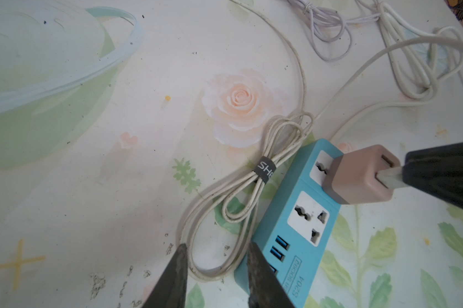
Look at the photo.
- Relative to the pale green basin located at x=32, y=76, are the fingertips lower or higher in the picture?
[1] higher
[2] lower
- [2] lower
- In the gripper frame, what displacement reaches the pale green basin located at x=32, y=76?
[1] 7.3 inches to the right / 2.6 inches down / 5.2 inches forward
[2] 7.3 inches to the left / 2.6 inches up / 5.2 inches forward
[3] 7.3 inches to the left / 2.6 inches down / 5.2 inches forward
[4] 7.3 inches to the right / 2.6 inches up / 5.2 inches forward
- [2] 7.3 inches to the left / 2.6 inches up / 5.2 inches forward
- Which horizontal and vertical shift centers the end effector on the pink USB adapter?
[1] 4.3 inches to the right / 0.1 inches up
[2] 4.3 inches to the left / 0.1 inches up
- [1] 4.3 inches to the right / 0.1 inches up
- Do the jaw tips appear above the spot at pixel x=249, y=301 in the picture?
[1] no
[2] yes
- [2] yes
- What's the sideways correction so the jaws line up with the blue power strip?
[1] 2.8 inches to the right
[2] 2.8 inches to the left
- [1] 2.8 inches to the right
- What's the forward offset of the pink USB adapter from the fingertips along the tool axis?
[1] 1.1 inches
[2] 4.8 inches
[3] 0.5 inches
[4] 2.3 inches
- [4] 2.3 inches
